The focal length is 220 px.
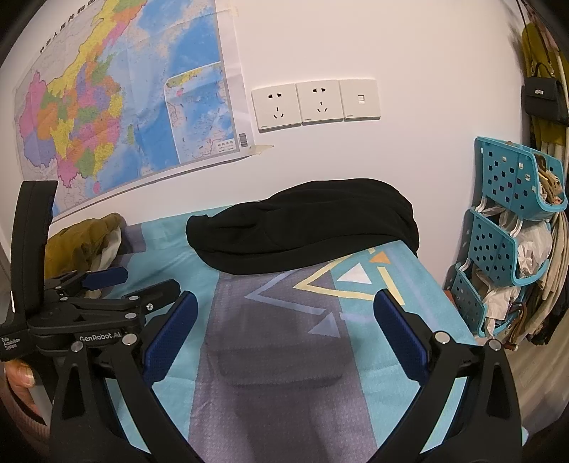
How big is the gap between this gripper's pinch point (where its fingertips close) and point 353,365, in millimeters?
130

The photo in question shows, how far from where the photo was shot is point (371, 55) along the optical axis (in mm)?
330

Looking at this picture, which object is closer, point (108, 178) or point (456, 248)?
point (108, 178)

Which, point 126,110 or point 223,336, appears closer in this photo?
point 223,336

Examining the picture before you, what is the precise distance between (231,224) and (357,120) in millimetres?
342

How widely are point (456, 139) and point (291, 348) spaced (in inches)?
24.46

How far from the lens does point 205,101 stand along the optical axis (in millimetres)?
378

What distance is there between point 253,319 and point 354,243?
18.7cm

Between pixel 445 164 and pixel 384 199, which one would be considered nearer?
pixel 384 199

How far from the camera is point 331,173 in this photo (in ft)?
1.540

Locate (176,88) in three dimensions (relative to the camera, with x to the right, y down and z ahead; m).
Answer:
(-0.232, -0.305, 0.353)

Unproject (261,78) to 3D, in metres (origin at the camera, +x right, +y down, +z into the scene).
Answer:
(-0.047, -0.306, 0.362)

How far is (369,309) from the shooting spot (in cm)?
23.6

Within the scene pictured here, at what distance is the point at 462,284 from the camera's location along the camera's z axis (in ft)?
1.891

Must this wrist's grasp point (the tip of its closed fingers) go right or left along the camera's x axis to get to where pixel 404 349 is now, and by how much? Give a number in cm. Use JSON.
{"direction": "right", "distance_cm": 4.8}

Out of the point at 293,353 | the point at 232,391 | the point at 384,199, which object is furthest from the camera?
the point at 384,199

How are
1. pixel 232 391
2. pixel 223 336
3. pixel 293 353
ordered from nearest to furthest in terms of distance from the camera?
pixel 232 391
pixel 293 353
pixel 223 336

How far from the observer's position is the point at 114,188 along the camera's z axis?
0.450m

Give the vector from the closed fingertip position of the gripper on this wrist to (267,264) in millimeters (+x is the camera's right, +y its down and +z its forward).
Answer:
(-26, 14, 199)

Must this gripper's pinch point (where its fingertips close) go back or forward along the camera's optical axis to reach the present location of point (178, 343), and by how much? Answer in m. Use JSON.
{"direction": "back", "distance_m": 0.048}

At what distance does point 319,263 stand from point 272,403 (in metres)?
0.210

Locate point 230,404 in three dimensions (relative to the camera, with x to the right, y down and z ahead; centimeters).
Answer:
(-5.4, 17.1, 16.1)

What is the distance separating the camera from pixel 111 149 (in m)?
0.399

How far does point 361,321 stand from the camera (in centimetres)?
22.5

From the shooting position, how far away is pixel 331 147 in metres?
0.440

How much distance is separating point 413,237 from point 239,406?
0.435m

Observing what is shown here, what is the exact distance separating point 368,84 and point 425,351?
1.601ft
